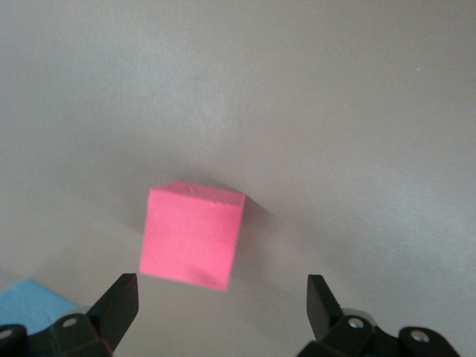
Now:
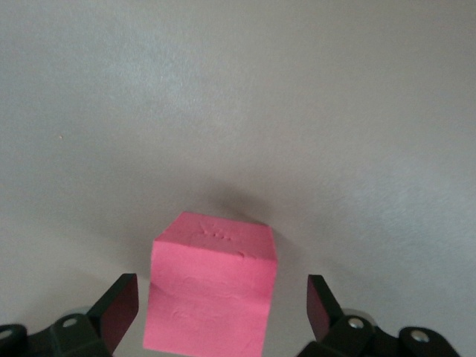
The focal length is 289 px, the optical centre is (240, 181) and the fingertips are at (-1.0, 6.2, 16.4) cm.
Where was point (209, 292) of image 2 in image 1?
[189, 228]
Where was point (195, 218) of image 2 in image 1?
[184, 183]
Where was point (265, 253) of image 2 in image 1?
[233, 202]
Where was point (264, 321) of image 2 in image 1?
[230, 250]
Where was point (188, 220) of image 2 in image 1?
[179, 184]
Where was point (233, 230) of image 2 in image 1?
[213, 192]
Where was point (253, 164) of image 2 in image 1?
[232, 144]
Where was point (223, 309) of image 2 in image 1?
[199, 240]
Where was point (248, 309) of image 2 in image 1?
[218, 241]
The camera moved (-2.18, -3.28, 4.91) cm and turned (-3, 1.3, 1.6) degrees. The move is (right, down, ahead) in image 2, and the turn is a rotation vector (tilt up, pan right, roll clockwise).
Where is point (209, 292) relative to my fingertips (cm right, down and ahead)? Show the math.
Match in image 1: (189, 228)
Lens distortion: small
With the camera's turn undone = (189, 228) rotated by (3, -1.3, -1.6) degrees = (184, 214)
Shift in y = 214 - 292 = -78 px
Pixels from centre = 214 - 181 = 33 px
Depth = (focal length * move down - pixels from centre * move ahead) / shift = (289 * (-3.28) - 33 * 4.91) / (-78) = (-947.92 - 162.03) / (-78) = -1109.95 / (-78) = 14.2 cm
Right of the camera = (x - centre x) * depth / focal length = (209 - 240) * 14.2 / 289 = -1.5 cm
Down from the camera = (y - centre y) * depth / focal length = (292 - 181) * 14.2 / 289 = 5.5 cm
Offset = (right, down, depth) - fingertips = (-1.5, 5.5, 14.2) - (-1.0, 6.2, 16.4) = (-0.5, -0.7, -2.2) cm
Between the fingers? yes
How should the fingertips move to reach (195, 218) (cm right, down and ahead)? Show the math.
Match in image 1: (184, 183)
Lens distortion: small
With the camera's turn undone = (184, 183) rotated by (3, -1.3, -1.6) degrees = (177, 169)
Shift in y = 169 - 218 = -49 px
Pixels from centre = 169 - 181 = -12 px
Depth = (focal length * move down - pixels from centre * move ahead) / shift = (289 * (-3.28) - (-12) * 4.91) / (-49) = (-947.92 - (-58.92)) / (-49) = -889 / (-49) = 18.1 cm
Right of the camera = (x - centre x) * depth / focal length = (195 - 240) * 18.1 / 289 = -2.8 cm
Down from the camera = (y - centre y) * depth / focal length = (218 - 181) * 18.1 / 289 = 2.3 cm
Offset = (right, down, depth) - fingertips = (-2.8, 2.3, 18.1) - (-1.0, 6.2, 16.4) = (-1.8, -3.9, 1.7) cm
Between the fingers? no
